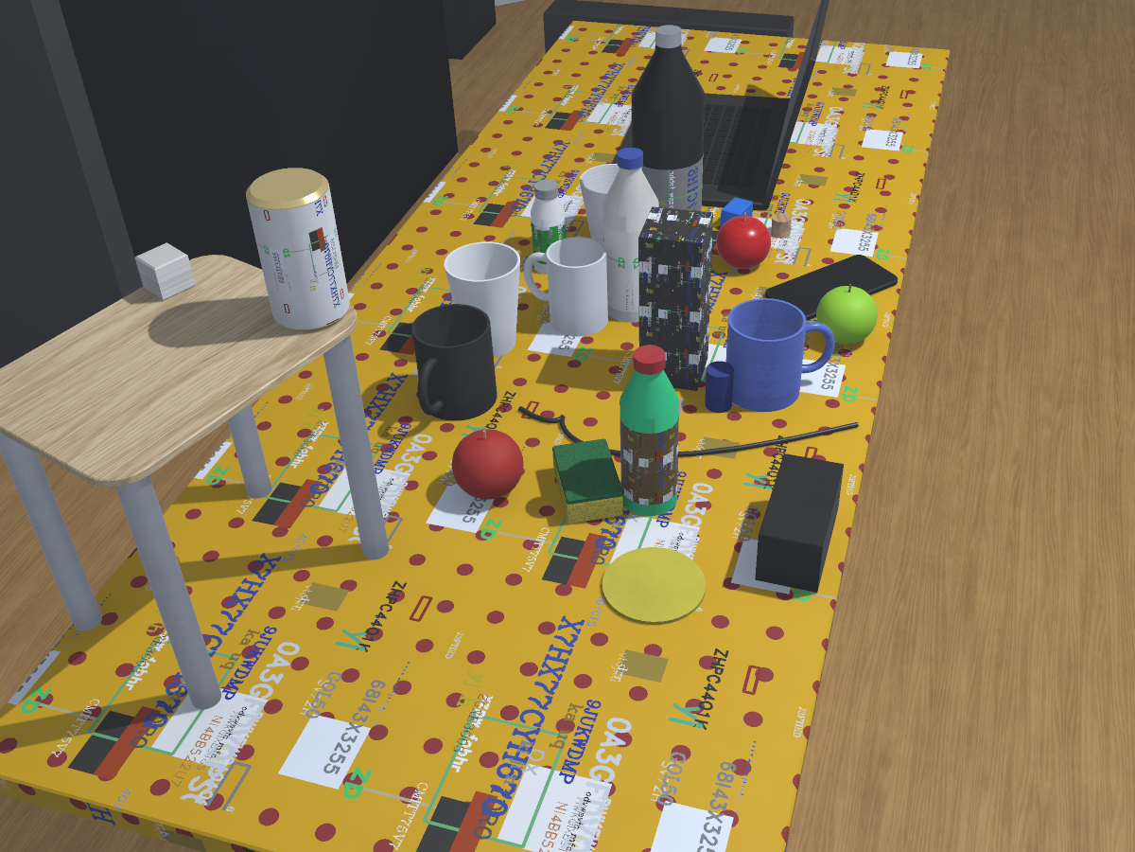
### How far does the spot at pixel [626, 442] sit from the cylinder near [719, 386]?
The distance separating the cylinder near [719, 386] and the spot at pixel [626, 442] is roughly 19 cm.

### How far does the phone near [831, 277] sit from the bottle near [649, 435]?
The distance separating the bottle near [649, 435] and the phone near [831, 277] is roughly 50 cm.

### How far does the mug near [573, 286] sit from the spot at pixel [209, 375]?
The distance separating the spot at pixel [209, 375] and the mug near [573, 286] is roughly 56 cm.

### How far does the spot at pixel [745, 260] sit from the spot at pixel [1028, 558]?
The distance separating the spot at pixel [1028, 558] and the spot at pixel [745, 260] is roughly 96 cm.

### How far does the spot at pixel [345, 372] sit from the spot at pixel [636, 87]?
The distance separating the spot at pixel [636, 87] and the spot at pixel [345, 372] is roughly 60 cm.

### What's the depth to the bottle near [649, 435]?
The z-distance from the camera to the bottle near [649, 435] is 119 cm.

